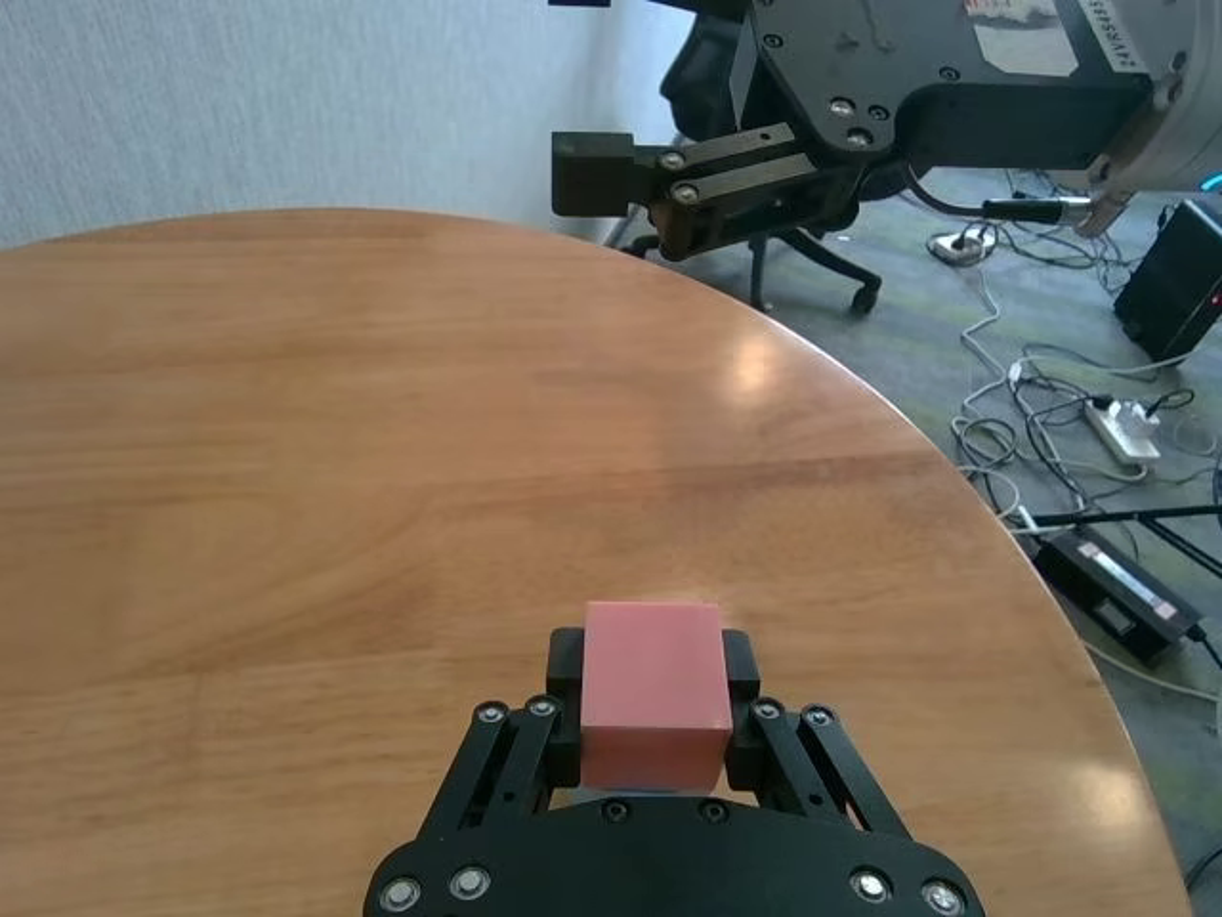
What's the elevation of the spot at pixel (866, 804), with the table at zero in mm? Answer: Around 108 mm.
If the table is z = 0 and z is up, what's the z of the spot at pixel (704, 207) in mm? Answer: Around 155 mm.
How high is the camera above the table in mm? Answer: Around 230 mm.
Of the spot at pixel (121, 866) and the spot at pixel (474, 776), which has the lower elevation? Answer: The spot at pixel (121, 866).
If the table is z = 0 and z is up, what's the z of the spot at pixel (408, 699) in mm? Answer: Around 0 mm.
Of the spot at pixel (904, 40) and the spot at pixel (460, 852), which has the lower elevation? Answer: The spot at pixel (460, 852).
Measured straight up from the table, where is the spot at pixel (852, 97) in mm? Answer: Around 172 mm.
